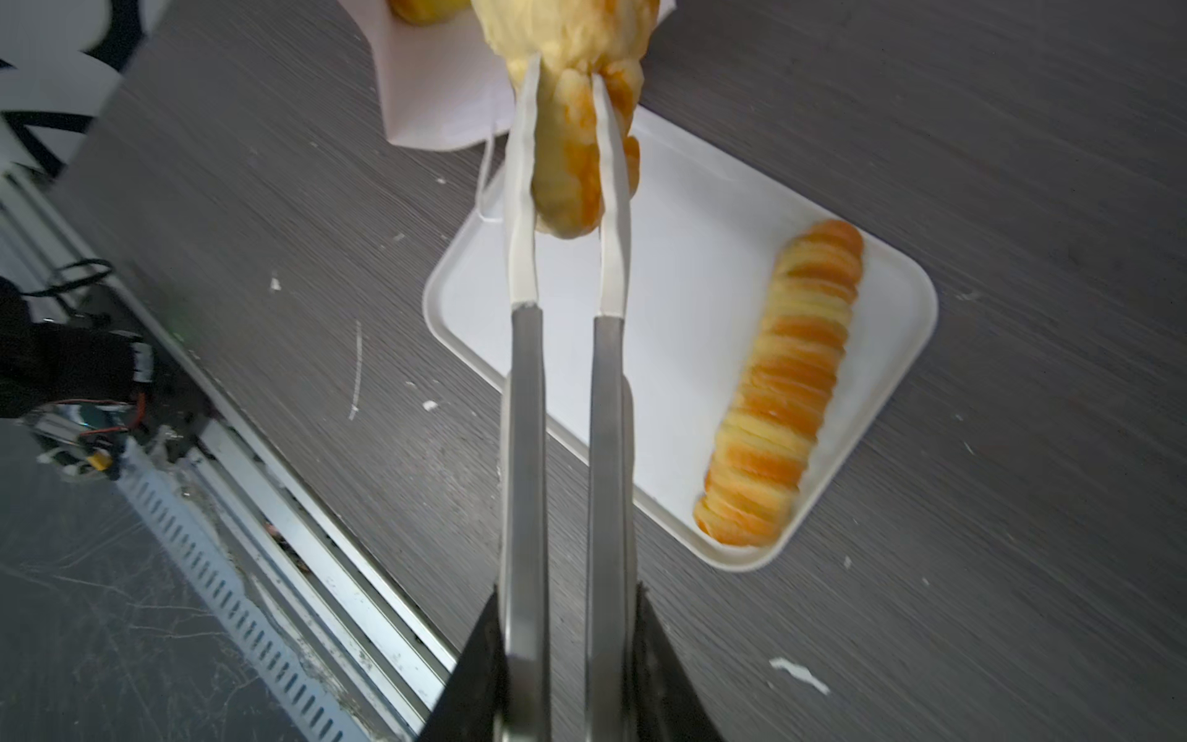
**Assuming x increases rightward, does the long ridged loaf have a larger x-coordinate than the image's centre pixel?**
Yes

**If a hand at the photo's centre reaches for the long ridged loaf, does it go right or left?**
Right

